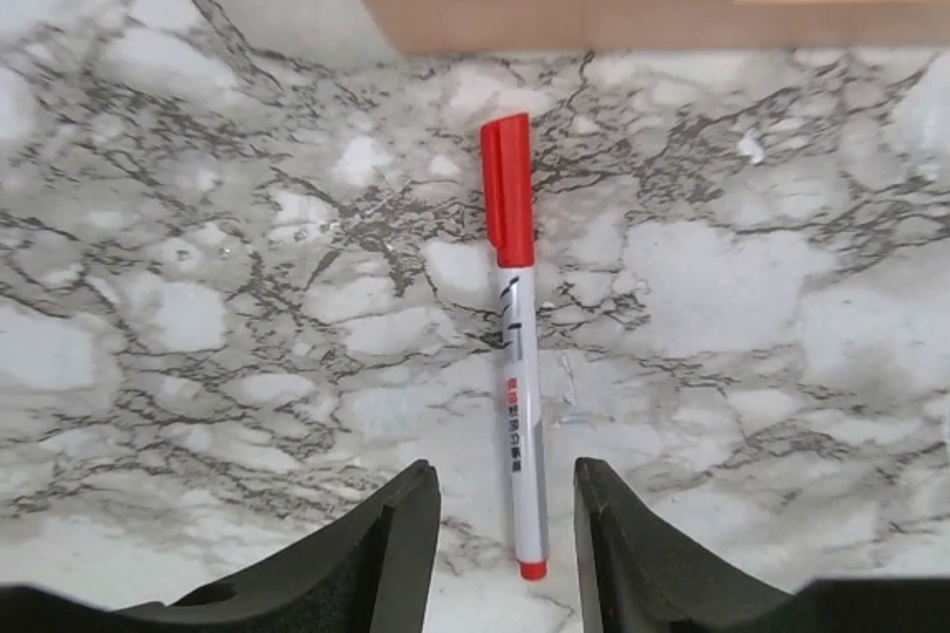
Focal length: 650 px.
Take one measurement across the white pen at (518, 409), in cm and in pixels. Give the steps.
Physical span ≈ 13.8 cm
Opposite edges: (504, 117), (527, 579)
Span in the image = √((527 - 504)² + (579 - 117)²) = 463 px
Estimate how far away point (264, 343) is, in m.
0.194
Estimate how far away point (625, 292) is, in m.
0.196
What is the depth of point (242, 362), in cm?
19.5
